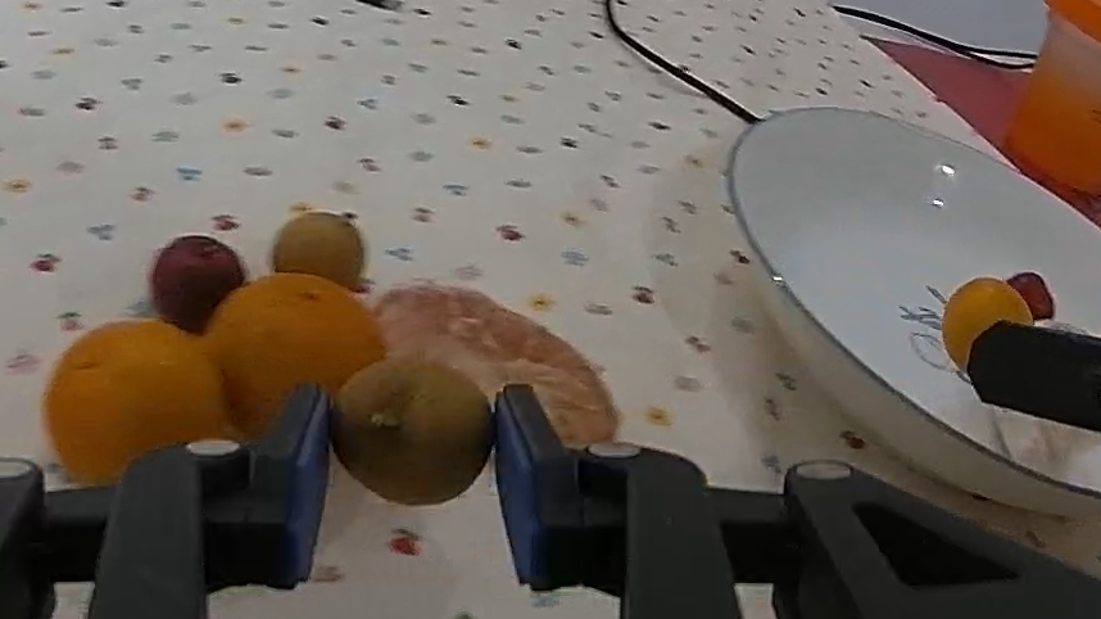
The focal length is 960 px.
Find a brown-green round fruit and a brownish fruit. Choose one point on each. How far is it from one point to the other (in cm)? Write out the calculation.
Brown-green round fruit: at (409, 432), depth ≈ 13.9 cm
Brownish fruit: at (316, 245), depth ≈ 25.3 cm
Difference across the image ≈ 3.3 cm
Depth difference = 25.3 - 13.9 = 11.4 cm
Straight-line distance = √(difference across the image² + depth difference²) = √(3.3² + 11.4²) = 11.9 cm
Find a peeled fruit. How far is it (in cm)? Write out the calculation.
Pixel: (493, 352)
Edge pixels: (373, 295), (619, 412)
Span in pixels = √((619 - 373)² + (412 - 295)²) = 272 px
Physical span ≈ 7.0 cm
Depth = focal length · physical span / span in pixels = 960 · 7.0 / 272 = 24.7 cm
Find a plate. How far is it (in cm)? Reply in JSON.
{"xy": [852, 211], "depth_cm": 34.2}
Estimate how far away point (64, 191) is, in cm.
28.0
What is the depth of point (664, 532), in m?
0.085
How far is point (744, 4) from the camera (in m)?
0.563
